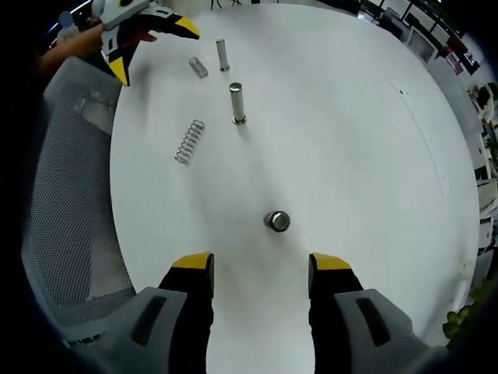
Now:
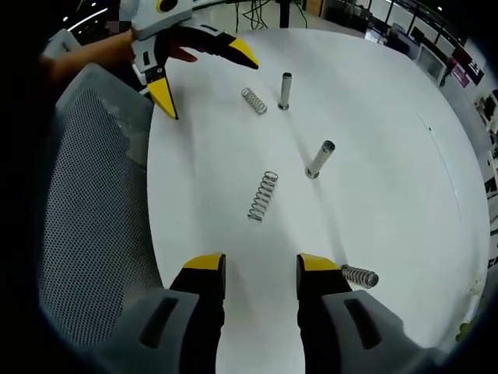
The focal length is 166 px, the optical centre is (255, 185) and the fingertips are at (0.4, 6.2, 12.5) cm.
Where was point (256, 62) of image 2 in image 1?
[197, 34]
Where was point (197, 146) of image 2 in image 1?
[151, 110]
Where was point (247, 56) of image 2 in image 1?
[190, 30]
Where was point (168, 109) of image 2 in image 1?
[122, 79]
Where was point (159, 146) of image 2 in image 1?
[123, 114]
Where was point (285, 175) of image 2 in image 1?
[215, 126]
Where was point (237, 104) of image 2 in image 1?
[186, 71]
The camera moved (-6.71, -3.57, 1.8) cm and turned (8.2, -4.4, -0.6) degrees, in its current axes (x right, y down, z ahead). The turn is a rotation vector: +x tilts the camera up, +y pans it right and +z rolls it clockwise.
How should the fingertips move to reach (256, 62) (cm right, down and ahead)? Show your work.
Match in image 1: (197, 34)
Lens distortion: too large to triangulate
Depth: about 15.8 cm
Right of the camera: about 0.1 cm
Down from the camera: about -14.6 cm
Offset = (right, down, depth) - fingertips = (0.1, -14.6, 15.8) - (0.4, 6.2, 12.5) = (-0.3, -20.8, 3.3) cm
Between the fingers? no
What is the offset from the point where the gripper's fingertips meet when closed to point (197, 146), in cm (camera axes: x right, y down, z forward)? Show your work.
Match in image 1: (151, 110)
Lens distortion: too large to triangulate
Depth: about 20.1 cm
Right of the camera: about -7.5 cm
Down from the camera: about -5.0 cm
Offset = (right, down, depth) - fingertips = (-7.5, -5.0, 20.1) - (0.4, 6.2, 12.5) = (-7.9, -11.2, 7.6) cm
Between the fingers? no
